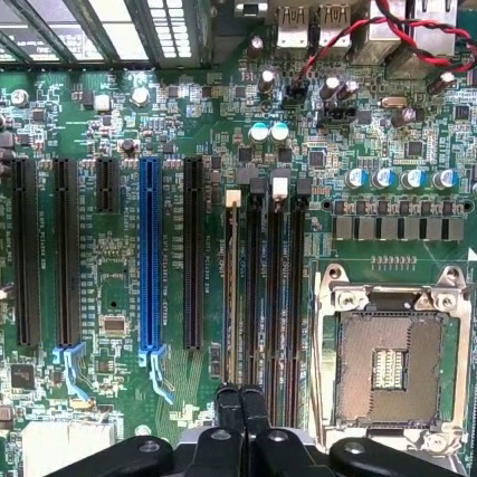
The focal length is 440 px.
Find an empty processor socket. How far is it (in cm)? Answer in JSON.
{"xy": [391, 363], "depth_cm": 21.3}
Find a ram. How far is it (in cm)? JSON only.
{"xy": [234, 292], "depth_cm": 21.1}
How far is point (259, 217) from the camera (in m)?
0.203
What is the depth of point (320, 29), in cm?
18.6
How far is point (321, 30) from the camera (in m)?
0.185
